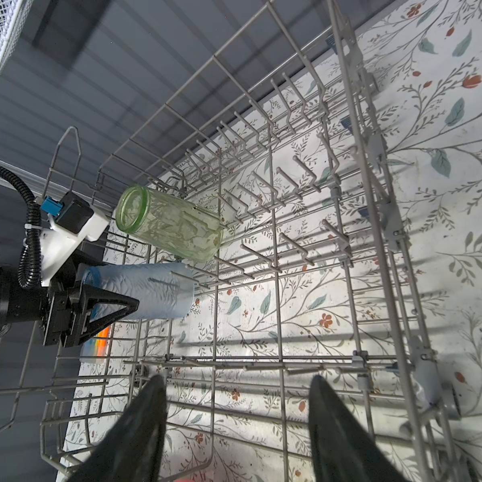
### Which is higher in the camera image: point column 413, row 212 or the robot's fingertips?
Point column 413, row 212.

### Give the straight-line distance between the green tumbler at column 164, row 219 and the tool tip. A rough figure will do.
274 millimeters.

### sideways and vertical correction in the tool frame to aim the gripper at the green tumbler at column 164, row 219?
89 millimeters left / 51 millimeters down.

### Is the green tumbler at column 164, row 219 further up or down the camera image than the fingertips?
Up.

